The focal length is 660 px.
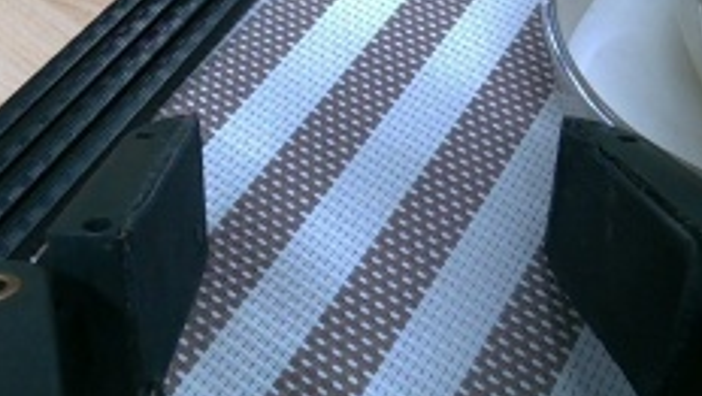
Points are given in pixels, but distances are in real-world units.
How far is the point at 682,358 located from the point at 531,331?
0.109ft

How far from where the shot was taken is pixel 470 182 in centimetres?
11.4

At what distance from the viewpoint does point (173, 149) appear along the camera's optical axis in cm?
8.2

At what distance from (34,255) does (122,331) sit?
44mm

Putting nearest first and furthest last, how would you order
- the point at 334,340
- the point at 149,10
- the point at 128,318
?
the point at 128,318, the point at 334,340, the point at 149,10

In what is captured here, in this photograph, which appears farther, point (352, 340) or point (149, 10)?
point (149, 10)

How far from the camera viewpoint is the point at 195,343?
101mm

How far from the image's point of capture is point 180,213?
83mm

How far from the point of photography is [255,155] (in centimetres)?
11.5

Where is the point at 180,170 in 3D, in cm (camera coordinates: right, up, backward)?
(-2.2, 0.4, -8.3)

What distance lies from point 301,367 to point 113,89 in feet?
0.197

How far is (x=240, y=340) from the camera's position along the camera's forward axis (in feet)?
0.334

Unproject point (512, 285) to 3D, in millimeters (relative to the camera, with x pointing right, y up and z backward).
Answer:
(26, -14, -107)

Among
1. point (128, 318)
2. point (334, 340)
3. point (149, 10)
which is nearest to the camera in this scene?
point (128, 318)

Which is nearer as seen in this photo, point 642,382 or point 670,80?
point 642,382

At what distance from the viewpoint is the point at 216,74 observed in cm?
12.2

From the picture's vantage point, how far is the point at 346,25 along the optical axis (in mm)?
128

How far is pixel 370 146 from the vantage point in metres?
0.117

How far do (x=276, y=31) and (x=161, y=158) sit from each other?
2.15 inches

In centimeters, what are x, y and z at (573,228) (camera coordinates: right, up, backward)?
(2.9, -0.4, -8.9)

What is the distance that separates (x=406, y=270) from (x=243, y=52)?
0.171 ft

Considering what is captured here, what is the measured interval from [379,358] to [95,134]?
6.1 centimetres

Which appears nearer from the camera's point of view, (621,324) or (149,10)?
(621,324)
